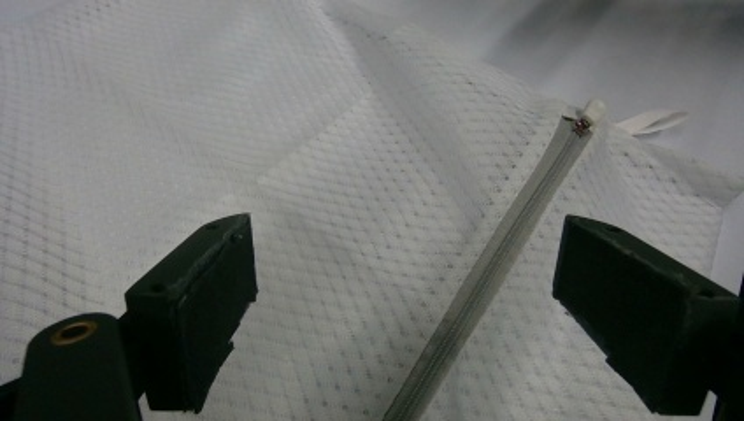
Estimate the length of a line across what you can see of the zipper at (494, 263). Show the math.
Physical span ~ 1.4 cm
Opposite edges: (481, 255), (508, 271)
Span in the image = sqrt((508 - 481)**2 + (271 - 255)**2) = 31 px
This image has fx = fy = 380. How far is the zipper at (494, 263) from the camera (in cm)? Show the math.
Distance = focal length * physical span / span in the image = 380 * 1.4 / 31 = 17.2 cm
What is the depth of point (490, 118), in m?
0.209
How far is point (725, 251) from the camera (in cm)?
17.9
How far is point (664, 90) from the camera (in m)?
0.233
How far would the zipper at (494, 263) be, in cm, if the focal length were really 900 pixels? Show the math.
Distance = focal length * physical span / span in the image = 900 * 1.4 / 31 = 40.6 cm
